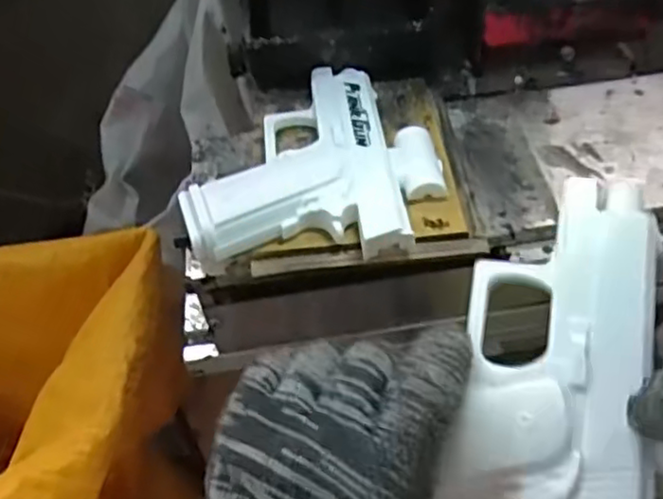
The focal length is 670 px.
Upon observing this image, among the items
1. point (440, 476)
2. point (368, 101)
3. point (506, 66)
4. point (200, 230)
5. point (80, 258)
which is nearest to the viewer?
point (440, 476)

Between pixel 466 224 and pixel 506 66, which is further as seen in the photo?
pixel 506 66

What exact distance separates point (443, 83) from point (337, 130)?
150 mm

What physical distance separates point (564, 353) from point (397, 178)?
13.4 centimetres

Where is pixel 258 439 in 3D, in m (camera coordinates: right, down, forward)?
(-0.025, 0.064, 0.227)

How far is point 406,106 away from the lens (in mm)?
390

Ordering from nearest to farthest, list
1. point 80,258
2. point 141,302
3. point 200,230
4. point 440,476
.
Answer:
point 440,476, point 200,230, point 141,302, point 80,258

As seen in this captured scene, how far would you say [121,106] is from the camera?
784 millimetres

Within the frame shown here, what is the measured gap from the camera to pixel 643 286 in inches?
9.30

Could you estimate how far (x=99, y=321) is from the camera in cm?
52.6

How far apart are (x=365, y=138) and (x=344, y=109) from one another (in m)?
0.029

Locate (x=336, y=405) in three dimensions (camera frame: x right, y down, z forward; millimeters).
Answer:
(2, 52, 225)

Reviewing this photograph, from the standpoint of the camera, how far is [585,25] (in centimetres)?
40.9

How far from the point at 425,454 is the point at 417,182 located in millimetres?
158

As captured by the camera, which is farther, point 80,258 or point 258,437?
point 80,258

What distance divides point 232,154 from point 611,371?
0.804 ft

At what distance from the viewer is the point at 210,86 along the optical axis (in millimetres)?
620

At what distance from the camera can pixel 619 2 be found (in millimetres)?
399

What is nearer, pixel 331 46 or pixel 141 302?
pixel 331 46

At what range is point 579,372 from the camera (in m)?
0.230

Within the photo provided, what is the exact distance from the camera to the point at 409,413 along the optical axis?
0.215m

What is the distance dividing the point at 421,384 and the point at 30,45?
1.164 meters

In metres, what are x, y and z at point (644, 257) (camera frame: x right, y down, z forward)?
(0.112, 0.003, 0.240)
